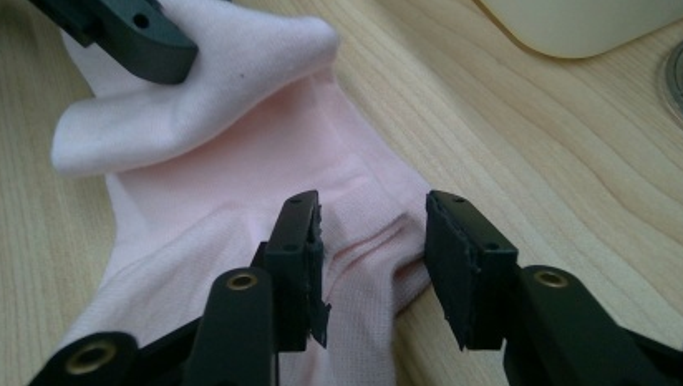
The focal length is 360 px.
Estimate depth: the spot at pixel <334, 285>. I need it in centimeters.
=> 9.5 cm.
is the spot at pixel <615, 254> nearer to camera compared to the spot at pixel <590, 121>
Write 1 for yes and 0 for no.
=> 1
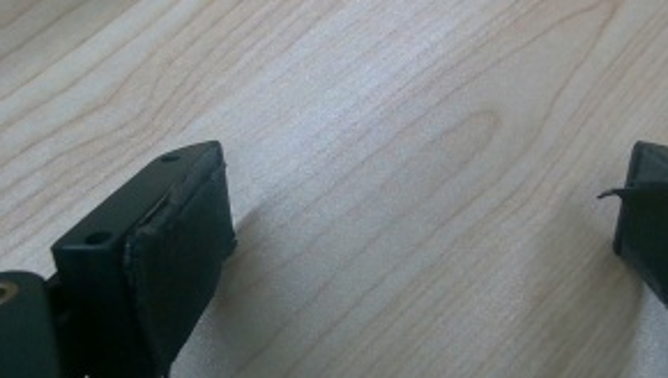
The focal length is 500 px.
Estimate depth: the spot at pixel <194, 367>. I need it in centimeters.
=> 9.5 cm.
